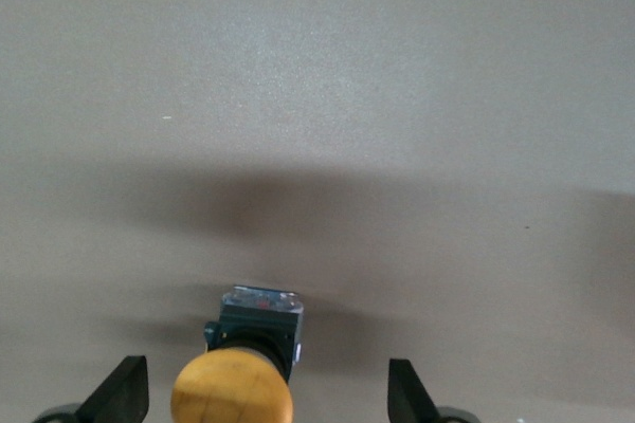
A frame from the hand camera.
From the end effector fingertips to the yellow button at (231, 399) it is 4.3 cm.
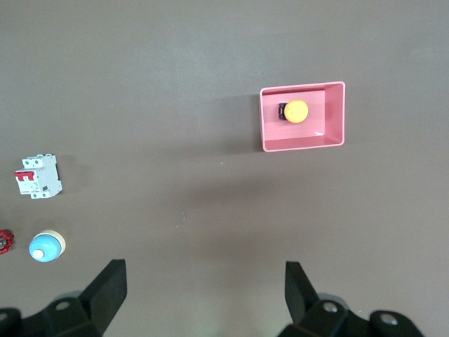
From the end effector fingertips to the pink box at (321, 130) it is 44.6 cm.
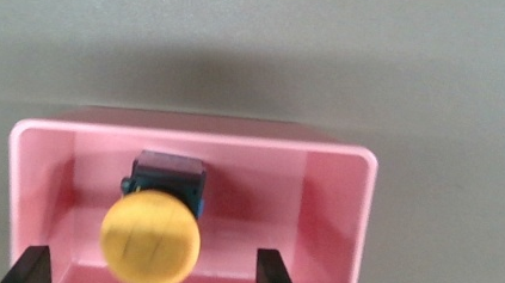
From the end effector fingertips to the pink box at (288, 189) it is 11.3 cm.
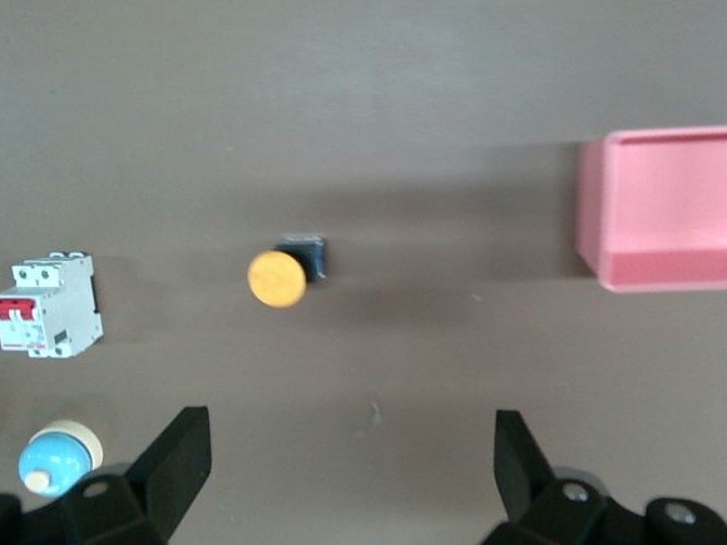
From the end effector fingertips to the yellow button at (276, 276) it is 18.2 cm.
